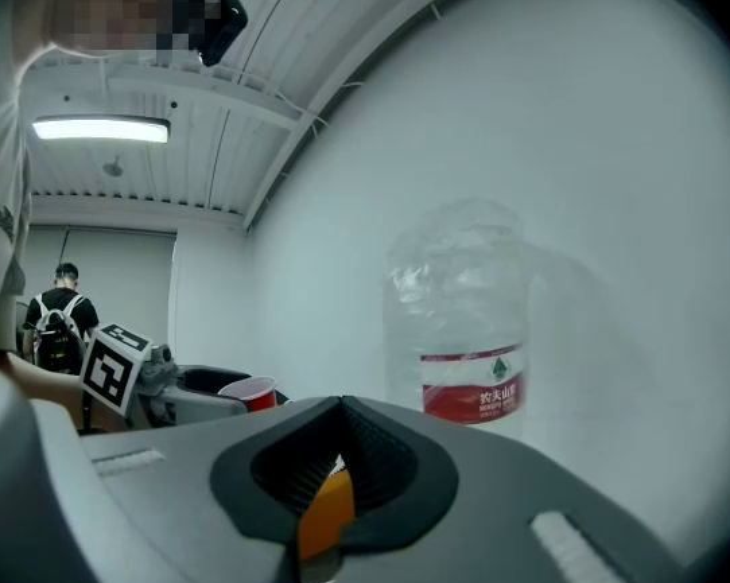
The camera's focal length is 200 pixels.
Operator: Where along the depth axis is pixel (478, 212), counting from the camera (feet)? Round it.
Robot: 1 foot.
Operator: what is distance of pixel (302, 125) to the camera
Report lengths in feet. Round it.
Robot: 4 feet.
Operator: Tell me the distance between the camera and pixel (243, 154). Report lengths in feet. Round it.
Robot: 5 feet.
Operator: Estimate, in the real 3D scene, the distance from pixel (327, 205) to pixel (243, 154). Report lengths in feet. Round it.
Robot: 4 feet.
Operator: Ranking pixel (299, 373) and pixel (162, 230) by distance from the camera, which comes out farther?
Robot: Pixel (162, 230).
Operator: From this vantage point, how far off is pixel (327, 205) (feet)? Round it.
Robot: 4 feet.
Operator: What is the true 3D distance from pixel (162, 230) to pixel (299, 373) (feet)? Round it.
Robot: 9 feet.
